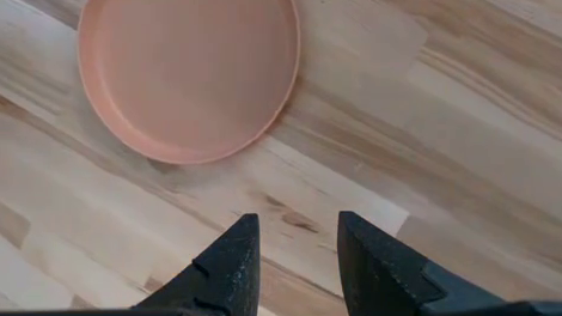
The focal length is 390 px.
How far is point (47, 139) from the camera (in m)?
0.358
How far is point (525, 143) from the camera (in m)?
0.288
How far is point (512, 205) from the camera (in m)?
0.294
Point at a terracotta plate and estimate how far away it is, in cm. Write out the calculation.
Location: (189, 52)
Opposite edges: (79, 56), (299, 56)
Size in pixels = 299 - 79 = 220 px
Actual size: about 18.8 cm
Depth = focal length * actual size / size in pixels = 390 * 18.8 / 220 = 33.3 cm
